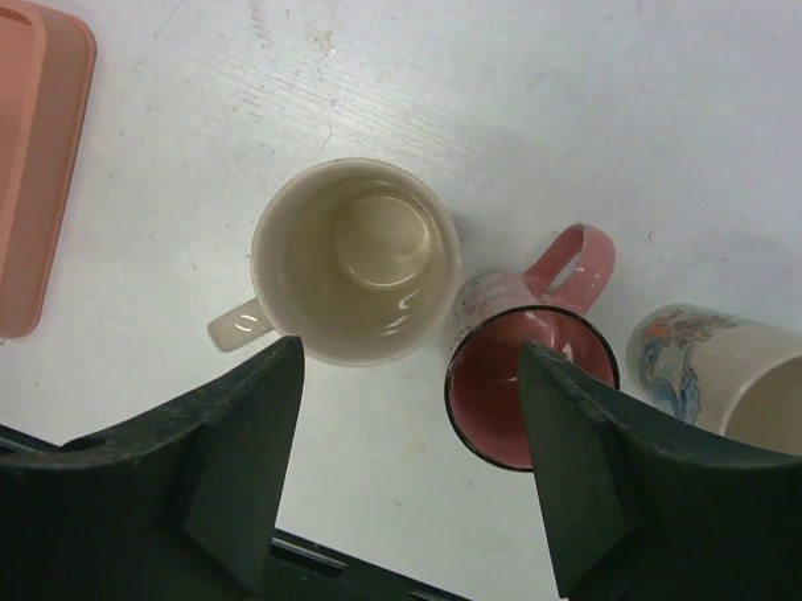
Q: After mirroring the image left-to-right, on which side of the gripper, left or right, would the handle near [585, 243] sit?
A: Left.
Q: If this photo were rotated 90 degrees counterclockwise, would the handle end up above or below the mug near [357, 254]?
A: Above.
